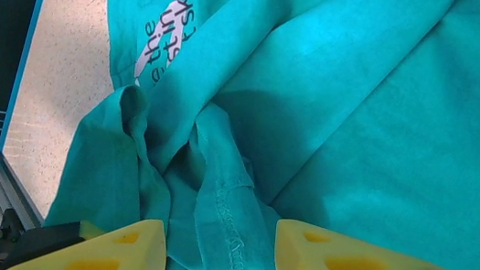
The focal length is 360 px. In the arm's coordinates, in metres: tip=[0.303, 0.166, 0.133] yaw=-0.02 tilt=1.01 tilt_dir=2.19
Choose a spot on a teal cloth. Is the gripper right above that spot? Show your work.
Teal cloth: at (307, 66)
Going straight down, the gripper lands at: (386, 222)
Error right in the picture ≈ -0.032 m
Error up in the picture ≈ 0.090 m
Picture right, in the arm's axes = (cos(yaw), sin(yaw)) = (cos(-0.02), sin(-0.02)) = (1.000, -0.020)
Picture up, in the arm's axes = (-sin(yaw), cos(yaw)) = (0.020, 1.000)
Move = error right · picture right + error up · picture up = -0.032 · (1.000, -0.020) + 0.090 · (0.020, 1.000) = (-0.030, 0.091) m
Goal = tip + move = (0.303, 0.166) + (-0.030, 0.091) = (0.273, 0.257) m
Length of the move = √((-0.030)² + 0.091²) = 0.096 m
Lined up (within 0.02 m)? 0.096 ≥ 0.02, so no
